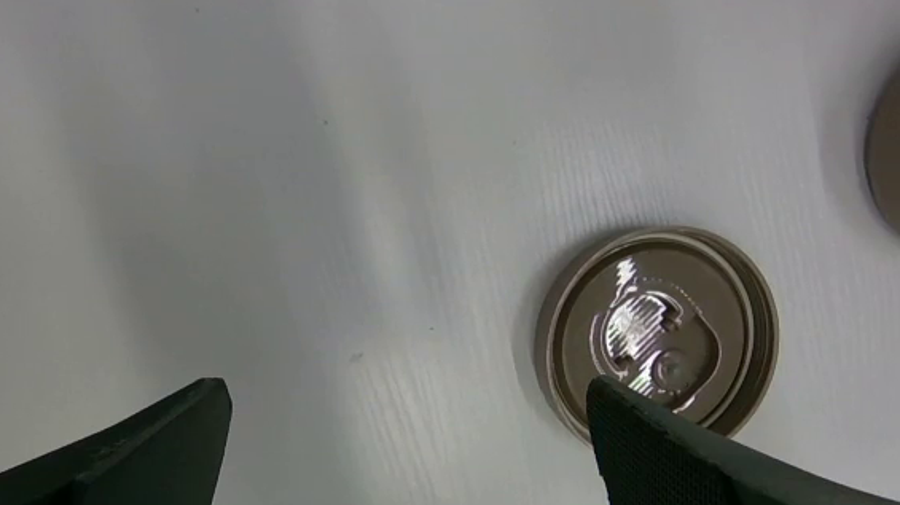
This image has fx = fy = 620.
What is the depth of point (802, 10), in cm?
29.1
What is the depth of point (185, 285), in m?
0.28
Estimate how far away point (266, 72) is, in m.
0.27
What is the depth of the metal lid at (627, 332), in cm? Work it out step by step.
Physical span ≈ 11.8 cm
Edges: (538, 334), (776, 329)
Apparent span = sqrt((776 - 538)^2 + (334 - 329)^2) = 238 px
Depth = focal length * physical span / apparent span = 620 * 11.8 / 238 = 30.7 cm
